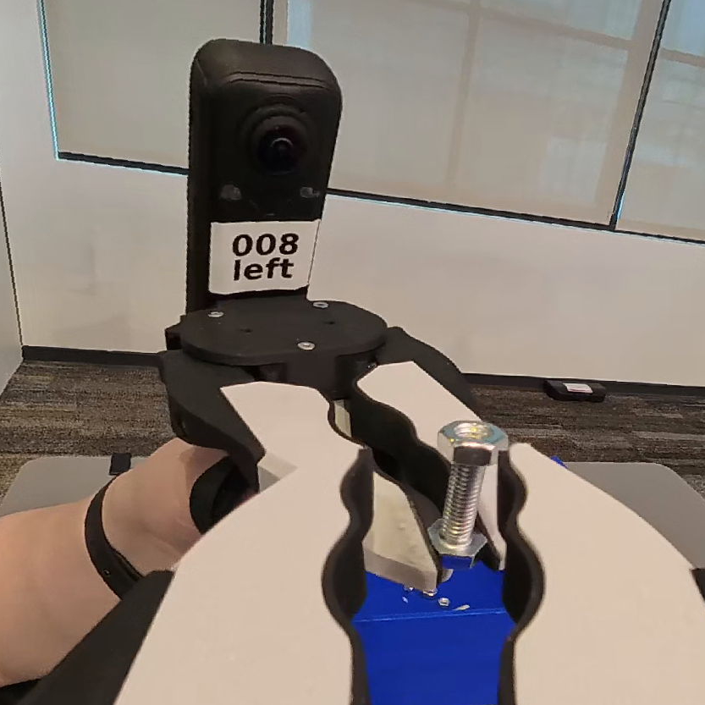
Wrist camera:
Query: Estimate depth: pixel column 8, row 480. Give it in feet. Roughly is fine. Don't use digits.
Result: Seven feet
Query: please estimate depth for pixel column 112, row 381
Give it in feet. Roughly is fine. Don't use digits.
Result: Nine feet
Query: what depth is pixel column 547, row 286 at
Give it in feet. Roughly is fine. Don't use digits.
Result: Ten feet
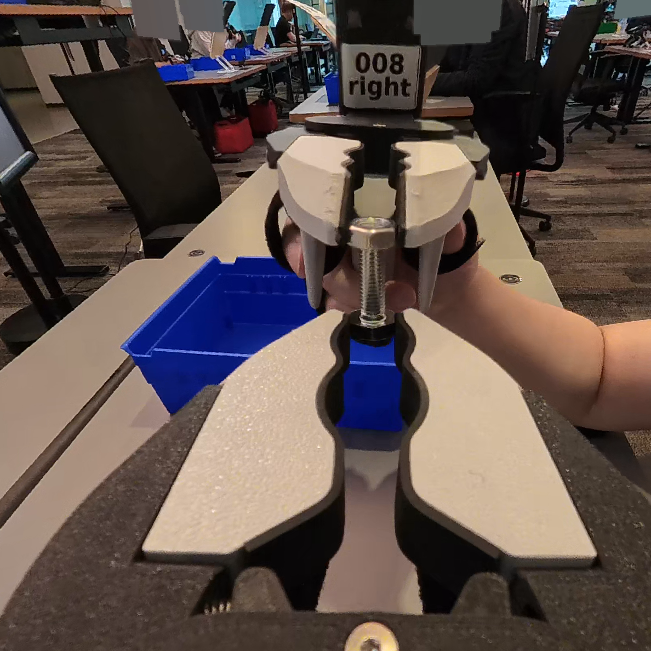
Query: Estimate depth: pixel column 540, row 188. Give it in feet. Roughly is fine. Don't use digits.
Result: Ten feet
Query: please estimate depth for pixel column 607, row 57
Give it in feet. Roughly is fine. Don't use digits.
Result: Thirteen feet
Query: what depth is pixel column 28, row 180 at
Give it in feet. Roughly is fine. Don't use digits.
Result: Fifteen feet
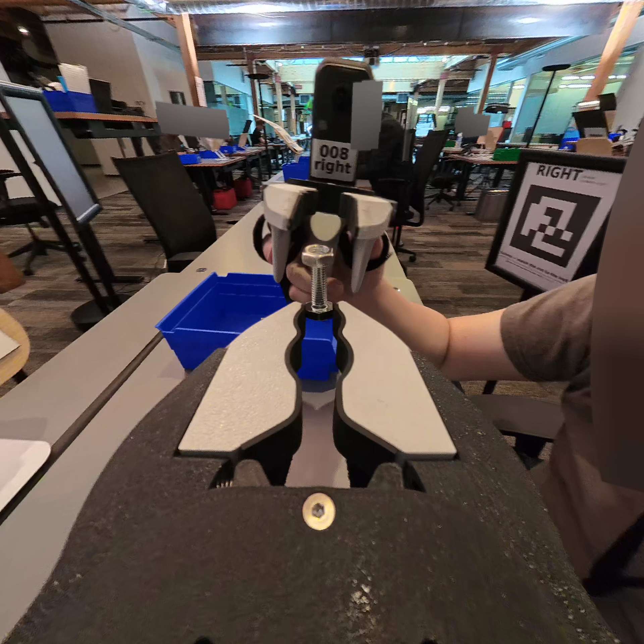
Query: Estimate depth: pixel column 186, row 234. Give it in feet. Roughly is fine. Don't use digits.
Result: Five feet
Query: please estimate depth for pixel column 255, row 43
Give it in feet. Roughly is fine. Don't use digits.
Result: Sixteen feet
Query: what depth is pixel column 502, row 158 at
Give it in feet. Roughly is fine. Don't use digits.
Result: Twelve feet
